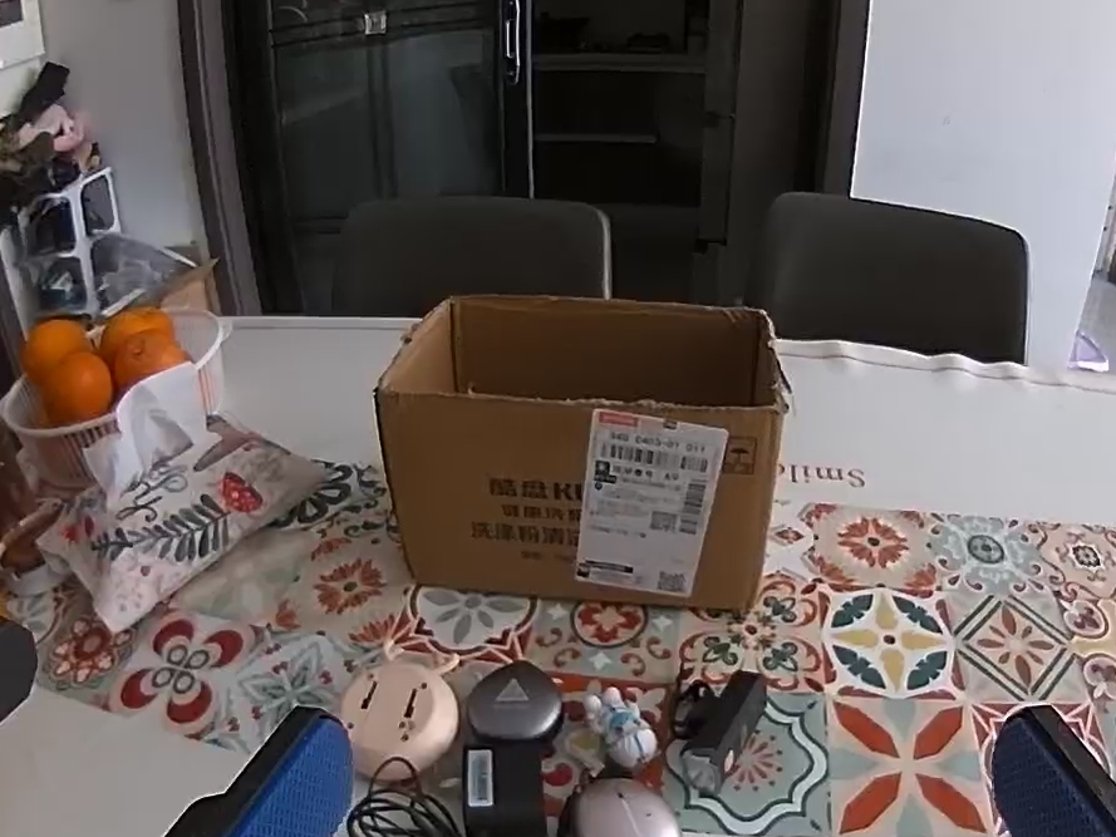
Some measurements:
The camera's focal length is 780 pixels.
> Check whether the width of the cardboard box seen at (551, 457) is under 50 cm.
yep
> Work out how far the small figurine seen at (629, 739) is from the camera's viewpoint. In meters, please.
0.396 m
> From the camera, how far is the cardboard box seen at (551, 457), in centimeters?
44.6 cm
